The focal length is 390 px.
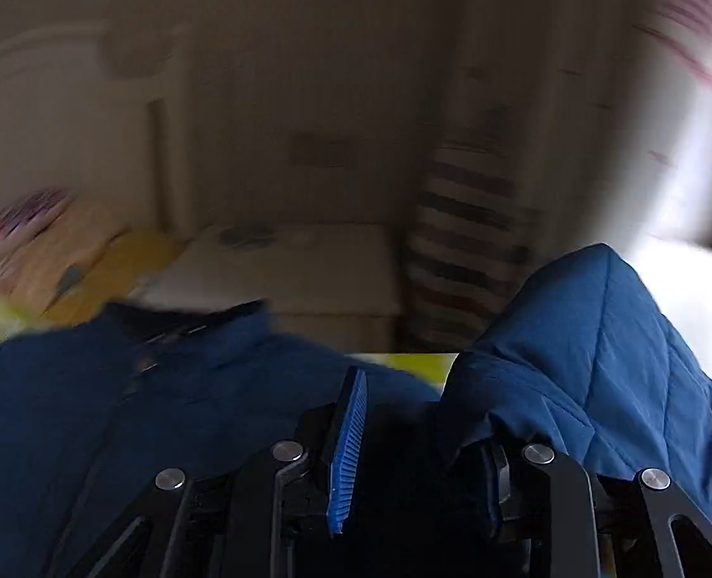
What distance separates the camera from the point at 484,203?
0.596m

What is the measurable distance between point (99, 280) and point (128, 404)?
2.052 ft

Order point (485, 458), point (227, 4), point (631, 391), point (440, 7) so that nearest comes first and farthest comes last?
point (485, 458) → point (631, 391) → point (440, 7) → point (227, 4)

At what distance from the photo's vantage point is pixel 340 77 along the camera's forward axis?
2.808 feet

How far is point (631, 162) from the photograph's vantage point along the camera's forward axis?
0.873ft

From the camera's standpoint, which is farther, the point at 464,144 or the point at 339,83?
the point at 339,83

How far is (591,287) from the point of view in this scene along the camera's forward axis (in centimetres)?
15.1

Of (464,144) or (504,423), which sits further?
(464,144)

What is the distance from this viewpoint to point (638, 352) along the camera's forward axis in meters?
0.133

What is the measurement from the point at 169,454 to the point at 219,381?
0.253 feet

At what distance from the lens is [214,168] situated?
3.020ft

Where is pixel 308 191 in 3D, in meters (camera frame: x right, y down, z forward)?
(-0.129, -0.253, 0.988)

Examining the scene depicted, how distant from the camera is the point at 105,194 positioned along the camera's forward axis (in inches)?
35.14

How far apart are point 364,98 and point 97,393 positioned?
87.3cm

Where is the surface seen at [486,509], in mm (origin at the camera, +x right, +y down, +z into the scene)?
(25, 45, 66)

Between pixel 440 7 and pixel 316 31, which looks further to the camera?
pixel 316 31

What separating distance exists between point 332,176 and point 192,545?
981 mm

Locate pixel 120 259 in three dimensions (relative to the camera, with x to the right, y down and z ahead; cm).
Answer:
(-57.8, -6.8, 81.4)

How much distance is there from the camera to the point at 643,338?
13.8 centimetres

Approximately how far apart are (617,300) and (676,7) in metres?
0.292

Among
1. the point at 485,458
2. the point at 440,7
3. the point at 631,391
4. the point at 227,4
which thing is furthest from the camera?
the point at 227,4

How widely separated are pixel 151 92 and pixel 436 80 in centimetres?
70.7

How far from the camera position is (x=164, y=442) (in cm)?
22.9
